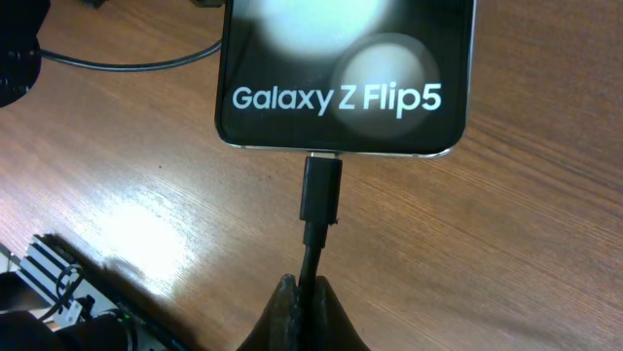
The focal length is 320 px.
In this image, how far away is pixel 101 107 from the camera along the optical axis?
1.489 ft

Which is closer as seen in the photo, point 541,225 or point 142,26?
point 541,225

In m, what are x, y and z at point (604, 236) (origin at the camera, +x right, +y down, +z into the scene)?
(0.247, 0.052, 0.262)

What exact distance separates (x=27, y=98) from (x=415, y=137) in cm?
65.1

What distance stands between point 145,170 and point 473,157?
1.280 ft

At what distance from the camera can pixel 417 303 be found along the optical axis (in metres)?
0.30

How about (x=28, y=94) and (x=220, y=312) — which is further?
(x=28, y=94)

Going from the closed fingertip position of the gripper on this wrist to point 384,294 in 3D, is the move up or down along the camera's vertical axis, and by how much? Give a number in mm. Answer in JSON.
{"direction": "down", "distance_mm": 83}

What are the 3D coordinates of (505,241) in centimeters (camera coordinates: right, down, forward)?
(17.8, 6.0, 28.3)

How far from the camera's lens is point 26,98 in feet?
1.66

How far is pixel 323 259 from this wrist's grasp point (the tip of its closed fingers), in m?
0.24

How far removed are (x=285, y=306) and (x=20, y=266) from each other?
21.72 inches

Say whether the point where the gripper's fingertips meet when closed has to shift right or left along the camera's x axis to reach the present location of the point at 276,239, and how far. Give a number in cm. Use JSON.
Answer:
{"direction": "left", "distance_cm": 3.5}

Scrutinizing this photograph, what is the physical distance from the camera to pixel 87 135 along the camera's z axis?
456mm

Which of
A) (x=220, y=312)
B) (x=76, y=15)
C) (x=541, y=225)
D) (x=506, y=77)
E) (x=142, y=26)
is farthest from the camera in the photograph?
(x=76, y=15)

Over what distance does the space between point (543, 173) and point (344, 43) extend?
28.1cm

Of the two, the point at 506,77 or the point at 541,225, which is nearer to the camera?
the point at 541,225

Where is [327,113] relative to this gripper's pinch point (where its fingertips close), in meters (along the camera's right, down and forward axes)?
(0.005, -0.052, -0.007)

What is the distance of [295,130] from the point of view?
89 mm

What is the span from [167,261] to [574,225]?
1.393 feet

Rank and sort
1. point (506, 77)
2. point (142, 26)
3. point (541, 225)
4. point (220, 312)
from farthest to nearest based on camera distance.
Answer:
1. point (142, 26)
2. point (220, 312)
3. point (506, 77)
4. point (541, 225)

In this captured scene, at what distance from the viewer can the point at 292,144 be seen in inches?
3.54

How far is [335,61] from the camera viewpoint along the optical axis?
87 millimetres

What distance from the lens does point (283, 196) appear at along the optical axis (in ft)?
1.16

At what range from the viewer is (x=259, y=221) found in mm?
358

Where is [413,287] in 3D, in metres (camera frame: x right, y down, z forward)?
(0.100, 0.108, 0.302)

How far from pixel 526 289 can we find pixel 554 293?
2.1 cm
